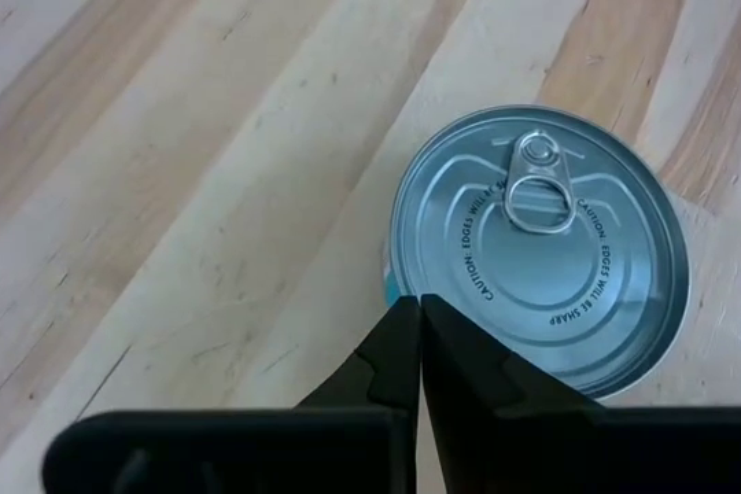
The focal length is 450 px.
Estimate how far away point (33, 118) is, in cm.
15.1
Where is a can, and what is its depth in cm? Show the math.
Position in the image: (535, 235)
Endpoints: (406, 173), (686, 304)
Apparent size = √((686 - 406)² + (304 - 173)²) = 309 px
Physical size ≈ 8.6 cm
Distance = focal length × physical size / apparent size = 450 × 8.6 / 309 = 12.5 cm
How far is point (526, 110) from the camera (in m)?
0.13
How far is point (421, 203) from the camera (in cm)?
12.3
